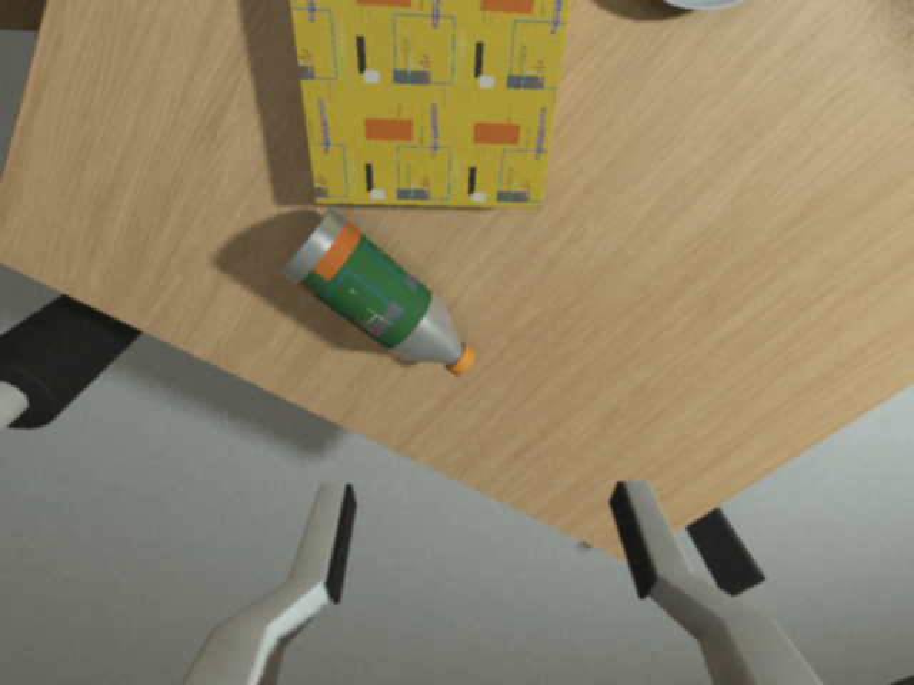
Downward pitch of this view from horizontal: 57°
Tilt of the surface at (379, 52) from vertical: 90°
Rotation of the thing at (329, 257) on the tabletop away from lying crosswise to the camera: 45°
